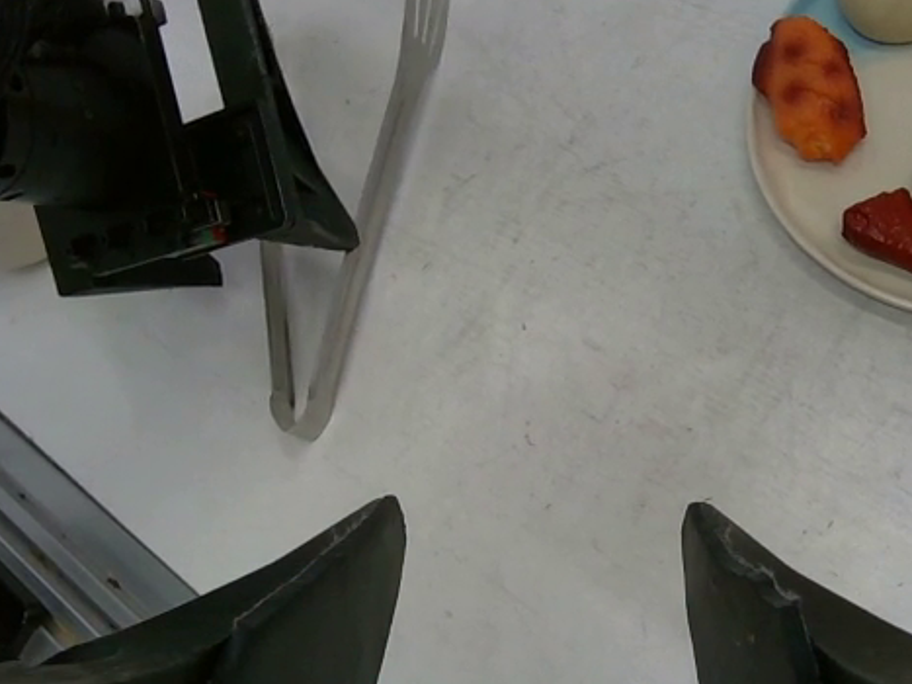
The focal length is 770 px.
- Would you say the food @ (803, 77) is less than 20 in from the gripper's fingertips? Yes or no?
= Yes
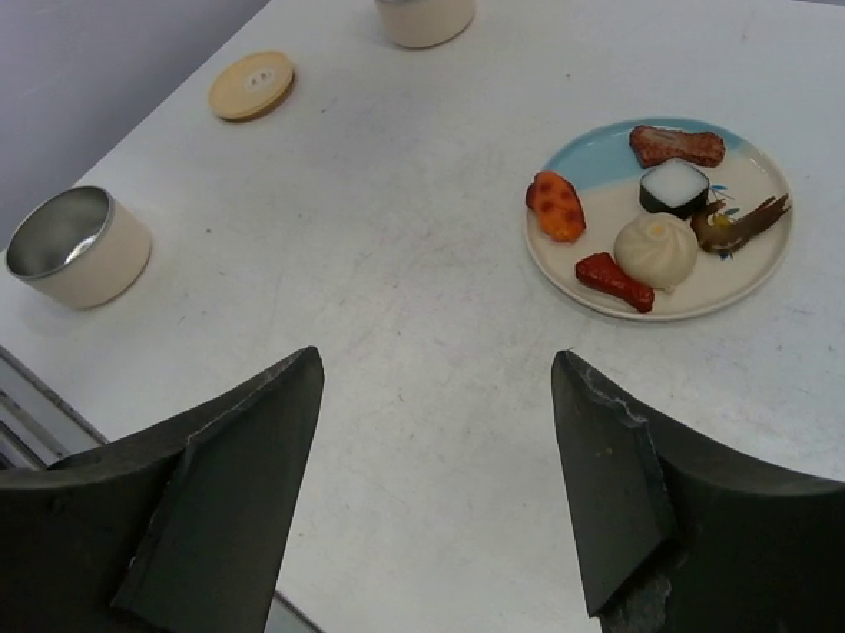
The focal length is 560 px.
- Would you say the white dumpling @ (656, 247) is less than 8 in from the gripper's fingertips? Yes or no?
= No
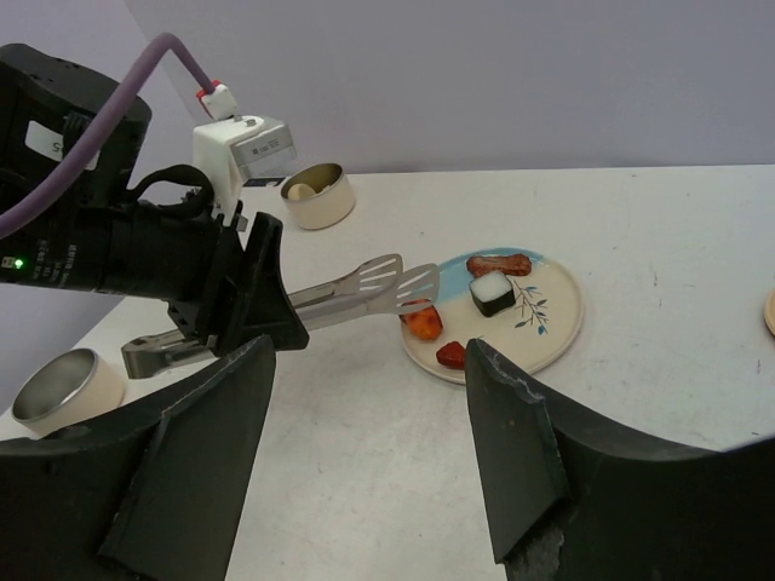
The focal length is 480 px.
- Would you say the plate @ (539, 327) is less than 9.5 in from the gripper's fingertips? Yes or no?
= No
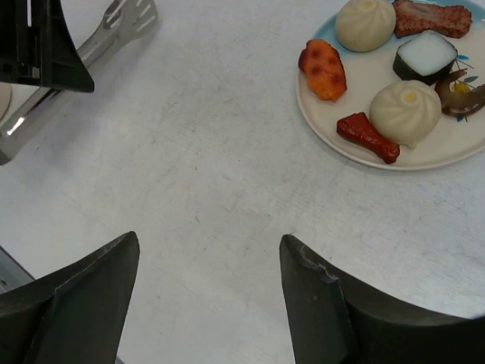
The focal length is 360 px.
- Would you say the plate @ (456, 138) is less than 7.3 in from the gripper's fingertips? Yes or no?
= No
